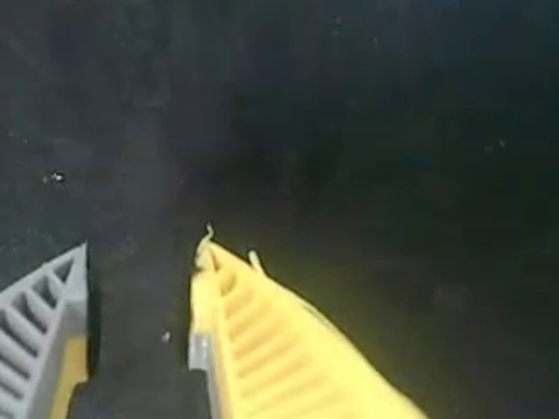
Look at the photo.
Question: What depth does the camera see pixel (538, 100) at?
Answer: 15.4 cm.

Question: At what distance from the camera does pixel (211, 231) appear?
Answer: 16.0 cm.

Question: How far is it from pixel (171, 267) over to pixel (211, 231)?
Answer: 1.1 cm.

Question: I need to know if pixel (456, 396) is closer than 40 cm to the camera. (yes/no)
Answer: Yes.

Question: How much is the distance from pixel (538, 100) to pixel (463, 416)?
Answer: 6.0 cm.

